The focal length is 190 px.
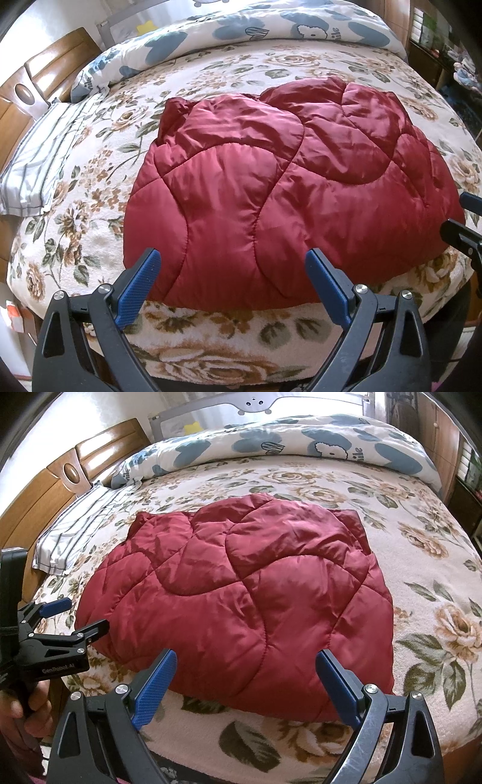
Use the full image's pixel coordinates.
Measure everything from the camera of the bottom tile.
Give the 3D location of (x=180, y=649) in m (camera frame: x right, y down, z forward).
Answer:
(-0.062, 0.049, 0.169)

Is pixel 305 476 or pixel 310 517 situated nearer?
pixel 310 517

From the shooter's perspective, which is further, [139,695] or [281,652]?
[281,652]

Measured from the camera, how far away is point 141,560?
0.251 metres

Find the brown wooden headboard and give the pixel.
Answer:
[57,491]

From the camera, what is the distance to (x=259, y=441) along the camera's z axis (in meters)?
0.610

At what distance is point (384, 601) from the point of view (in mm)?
167

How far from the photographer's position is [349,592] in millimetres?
184

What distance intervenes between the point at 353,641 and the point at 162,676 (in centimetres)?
16.9

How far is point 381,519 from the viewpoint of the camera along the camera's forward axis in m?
0.355

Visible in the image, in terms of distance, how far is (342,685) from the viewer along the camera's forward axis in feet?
0.248

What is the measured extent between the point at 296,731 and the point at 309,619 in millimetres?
138

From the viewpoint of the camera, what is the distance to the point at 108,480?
822 millimetres

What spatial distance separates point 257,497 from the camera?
265mm

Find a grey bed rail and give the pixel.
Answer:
[256,403]

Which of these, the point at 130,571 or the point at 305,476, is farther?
the point at 305,476

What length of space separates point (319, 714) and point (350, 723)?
3.83 inches

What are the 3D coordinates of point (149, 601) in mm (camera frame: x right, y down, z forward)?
(-114, 3, 201)

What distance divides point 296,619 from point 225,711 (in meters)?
0.146
